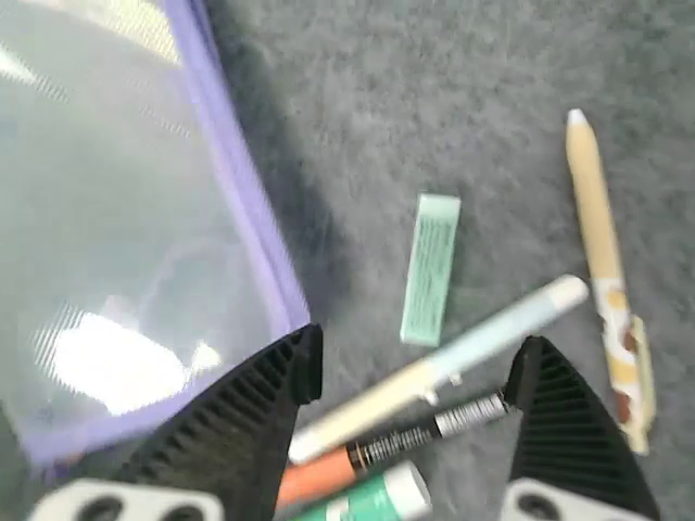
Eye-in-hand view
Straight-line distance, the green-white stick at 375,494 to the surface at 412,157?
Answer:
0.142 m
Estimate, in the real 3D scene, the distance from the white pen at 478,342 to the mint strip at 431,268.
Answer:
0.037 m
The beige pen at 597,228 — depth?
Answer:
0.197 m
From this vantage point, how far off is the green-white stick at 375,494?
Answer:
0.205 m
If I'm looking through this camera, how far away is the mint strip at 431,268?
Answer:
0.191 m
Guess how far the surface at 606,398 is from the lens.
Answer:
0.207 m
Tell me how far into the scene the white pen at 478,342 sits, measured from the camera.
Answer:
0.199 m
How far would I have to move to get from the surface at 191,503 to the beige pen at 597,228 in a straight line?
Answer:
0.180 m
